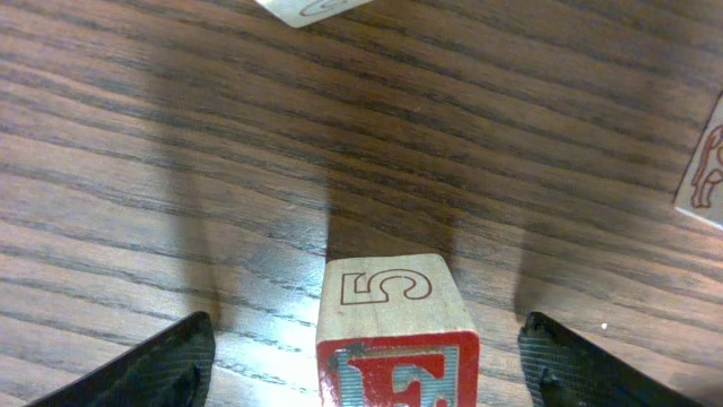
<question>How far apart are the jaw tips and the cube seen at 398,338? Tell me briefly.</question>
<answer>Right now, the cube seen at 398,338 is 0.033 metres from the gripper tips.</answer>
